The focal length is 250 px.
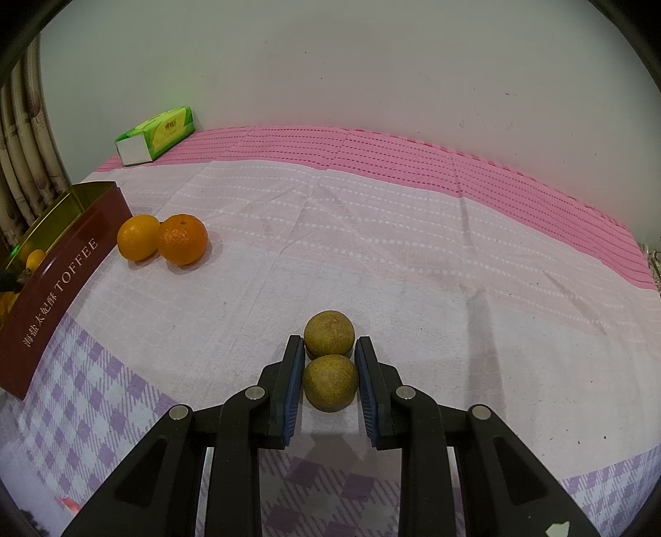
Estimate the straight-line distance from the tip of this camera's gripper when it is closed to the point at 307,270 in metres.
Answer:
0.059

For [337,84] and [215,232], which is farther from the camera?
[337,84]

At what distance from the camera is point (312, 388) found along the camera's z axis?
3.98 inches

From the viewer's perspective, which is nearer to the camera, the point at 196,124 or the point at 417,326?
the point at 417,326

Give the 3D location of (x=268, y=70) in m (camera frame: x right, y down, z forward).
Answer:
(-0.095, -0.329, 0.293)

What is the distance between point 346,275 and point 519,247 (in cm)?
17.3

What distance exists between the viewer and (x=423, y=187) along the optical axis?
0.795ft

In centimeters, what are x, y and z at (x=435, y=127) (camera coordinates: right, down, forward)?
(15.7, -22.6, 30.5)

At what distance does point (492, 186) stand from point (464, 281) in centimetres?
18.9

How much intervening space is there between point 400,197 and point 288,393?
204mm

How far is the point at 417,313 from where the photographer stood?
146mm

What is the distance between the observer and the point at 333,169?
0.259 meters

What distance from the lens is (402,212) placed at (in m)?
0.211

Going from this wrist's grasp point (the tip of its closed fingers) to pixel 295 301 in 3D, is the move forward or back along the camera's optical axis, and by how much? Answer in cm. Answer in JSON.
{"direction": "forward", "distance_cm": 2.1}

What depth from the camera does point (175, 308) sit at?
0.143 m

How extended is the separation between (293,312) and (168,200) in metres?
0.203

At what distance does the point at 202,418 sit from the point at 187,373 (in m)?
0.060

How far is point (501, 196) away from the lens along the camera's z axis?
247mm

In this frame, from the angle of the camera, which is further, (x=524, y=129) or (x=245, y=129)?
(x=245, y=129)

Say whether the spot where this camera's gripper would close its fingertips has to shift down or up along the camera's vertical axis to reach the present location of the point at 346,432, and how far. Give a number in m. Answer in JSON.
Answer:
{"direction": "down", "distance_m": 0.034}

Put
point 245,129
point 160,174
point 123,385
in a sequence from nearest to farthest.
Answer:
point 123,385 → point 160,174 → point 245,129

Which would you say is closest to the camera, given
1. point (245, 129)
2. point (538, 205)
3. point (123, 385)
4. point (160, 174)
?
point (123, 385)

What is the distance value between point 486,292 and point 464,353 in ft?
0.181

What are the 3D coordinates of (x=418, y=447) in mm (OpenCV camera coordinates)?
(23, 44, 53)

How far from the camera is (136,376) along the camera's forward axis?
11.0 centimetres

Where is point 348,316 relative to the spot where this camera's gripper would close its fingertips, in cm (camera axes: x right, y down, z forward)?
(1.0, -1.6, 1.5)

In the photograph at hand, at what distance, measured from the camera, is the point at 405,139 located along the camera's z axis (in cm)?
32.5
